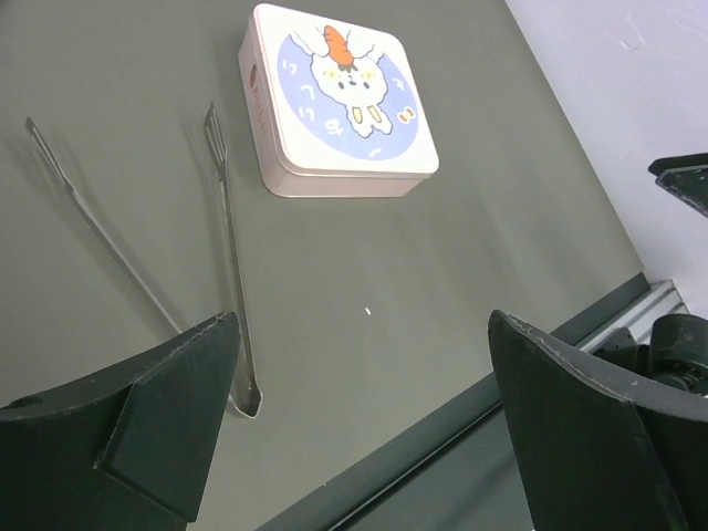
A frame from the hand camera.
- Is pixel 184,175 at less than 20 cm from the camera?
- No
- I need the actual distance from pixel 9,218 to pixel 184,175, not the on-screen one. (in centimeters)
- Roughly 13.0 cm
- 70 cm: is pixel 404,349 farther than that from the camera?
- No
- Quick one: depth of pixel 287,489? (in centimeters)
- Roughly 34.2 cm
- At what distance from the camera does pixel 408,382 appear? (in centimeters)
- Roughly 42.9 cm
- How far off is pixel 643,85 from whoever took this picture? (in centimeters)
- Roughly 71.3 cm
